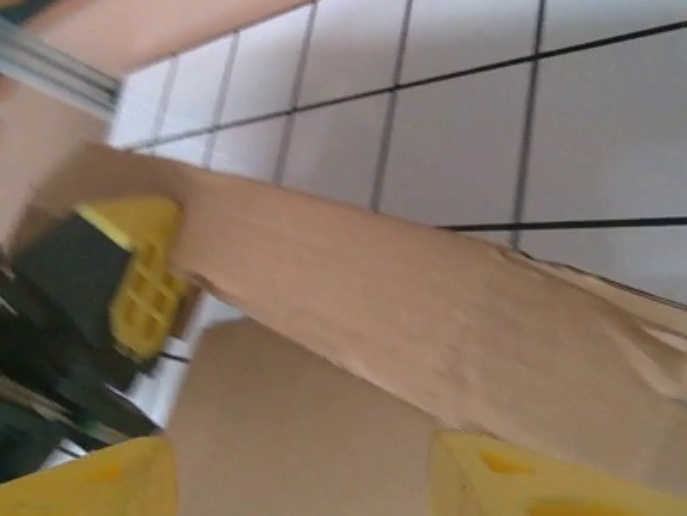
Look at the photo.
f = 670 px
The surface at (x=22, y=355) is how far from the camera? Approx. 234 millimetres
Checking: how far is the surface at (x=22, y=355) from the surface at (x=613, y=453)? Approx. 191 millimetres
Let me know the depth of the surface at (x=536, y=423). Approx. 162 millimetres
In this image, which is closer: the surface at (x=318, y=86) or the surface at (x=400, y=273)? The surface at (x=400, y=273)
Give me the depth of the surface at (x=310, y=135). Approx. 494 millimetres
